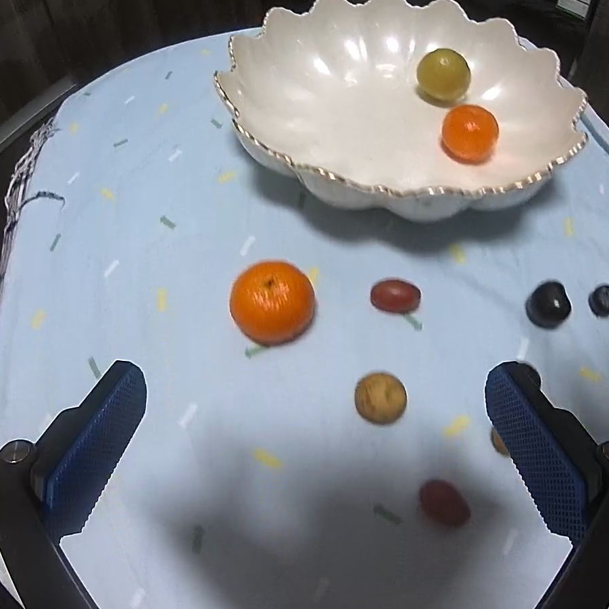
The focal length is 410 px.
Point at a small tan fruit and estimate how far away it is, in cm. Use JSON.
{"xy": [379, 397], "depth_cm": 18.8}
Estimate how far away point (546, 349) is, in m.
0.215
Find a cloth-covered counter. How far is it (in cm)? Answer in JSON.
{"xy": [130, 167], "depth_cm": 31.8}
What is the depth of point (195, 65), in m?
0.412
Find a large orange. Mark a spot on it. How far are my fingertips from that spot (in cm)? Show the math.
Where the fingertips would meet: at (313, 354), depth ≈ 13.1 cm
Large orange: at (270, 300), depth ≈ 21.1 cm
Forward = object depth − fingertip depth = 21.1 − 13.1 = 8.0 cm
Right of the fingertips ≈ -2.2 cm
Down from the fingertips ≈ -0.7 cm
Total distance = √(forward² + right² + down²) = √(8.0² + (-2.2)² + (-0.7)²) = 8.3 cm
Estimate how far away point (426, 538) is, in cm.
16.0
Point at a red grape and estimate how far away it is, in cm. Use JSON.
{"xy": [445, 502], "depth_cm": 16.3}
